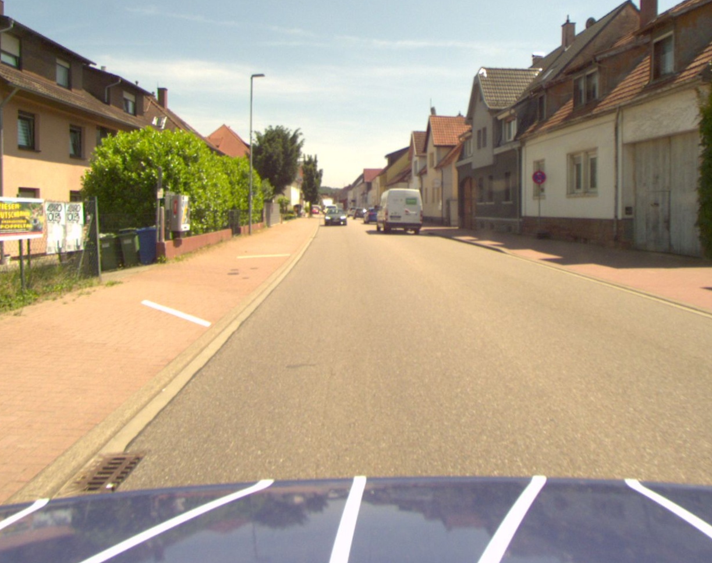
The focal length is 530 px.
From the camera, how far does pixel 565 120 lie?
19.8 meters

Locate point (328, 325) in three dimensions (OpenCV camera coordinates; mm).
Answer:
(-386, 577, 7581)

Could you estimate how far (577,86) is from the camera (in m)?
19.5

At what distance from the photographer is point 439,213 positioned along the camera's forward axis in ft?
140

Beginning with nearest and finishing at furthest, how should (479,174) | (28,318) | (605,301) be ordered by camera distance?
(28,318) → (605,301) → (479,174)

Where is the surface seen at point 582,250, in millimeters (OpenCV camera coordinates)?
(7641, -1103, 17821)

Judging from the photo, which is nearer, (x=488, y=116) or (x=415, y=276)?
(x=415, y=276)

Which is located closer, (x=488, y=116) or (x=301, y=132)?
(x=488, y=116)

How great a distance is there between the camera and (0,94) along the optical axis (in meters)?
16.7

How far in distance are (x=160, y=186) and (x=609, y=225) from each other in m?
14.2

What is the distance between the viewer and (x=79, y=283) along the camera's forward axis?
9.94 meters

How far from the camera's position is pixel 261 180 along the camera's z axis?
1173 inches

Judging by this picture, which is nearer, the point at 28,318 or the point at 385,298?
the point at 28,318

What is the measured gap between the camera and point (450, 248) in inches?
791

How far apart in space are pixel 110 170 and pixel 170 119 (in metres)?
23.3

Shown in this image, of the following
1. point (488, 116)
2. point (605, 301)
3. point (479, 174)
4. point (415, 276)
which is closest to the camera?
point (605, 301)

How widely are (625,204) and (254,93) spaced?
59.6 feet

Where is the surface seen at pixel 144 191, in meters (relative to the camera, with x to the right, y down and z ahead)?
(-6.44, -2.77, 15.97)

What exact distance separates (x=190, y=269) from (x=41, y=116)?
11108mm

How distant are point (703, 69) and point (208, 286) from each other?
42.8ft

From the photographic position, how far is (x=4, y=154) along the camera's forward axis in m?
17.4

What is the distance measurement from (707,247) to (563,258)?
12.5 feet

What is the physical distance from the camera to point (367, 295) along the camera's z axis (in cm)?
1008
